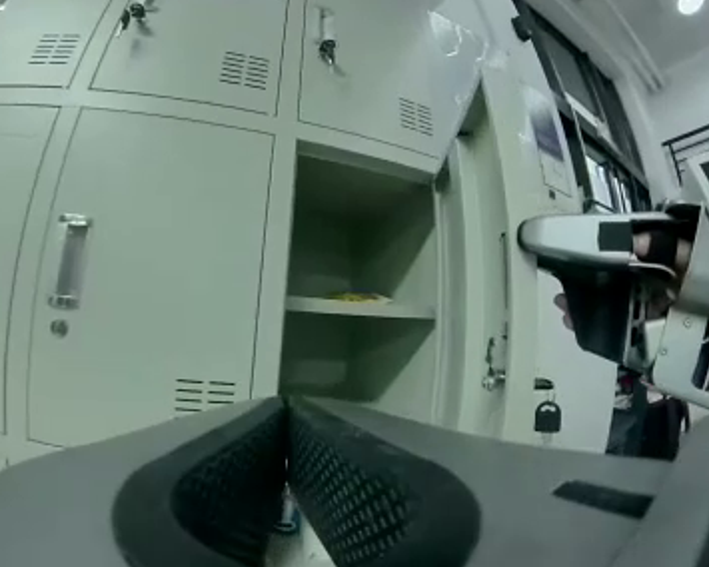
- range to the surface at (134, 420) (cm): 27
- range to the surface at (540, 130) (cm): 155
- range to the surface at (404, 214) (cm): 63
- range to the surface at (34, 296) (cm): 22
- range to the surface at (22, 264) (cm): 22
